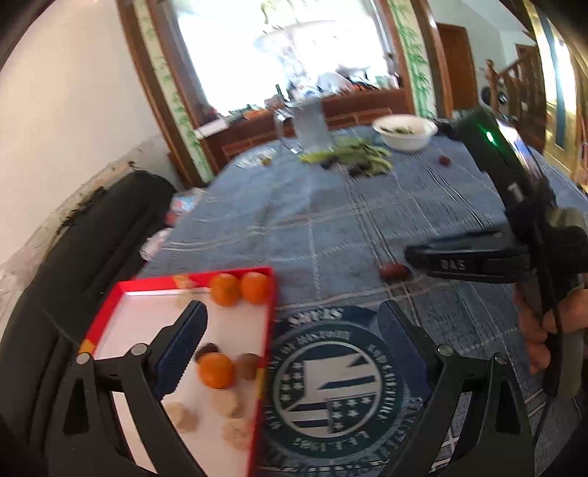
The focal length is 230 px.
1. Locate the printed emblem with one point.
(x=330, y=382)
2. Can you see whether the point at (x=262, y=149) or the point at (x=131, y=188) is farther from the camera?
point at (x=131, y=188)
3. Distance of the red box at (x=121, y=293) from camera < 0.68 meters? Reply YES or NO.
YES
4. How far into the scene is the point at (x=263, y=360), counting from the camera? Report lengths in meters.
0.161
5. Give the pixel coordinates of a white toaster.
not in view
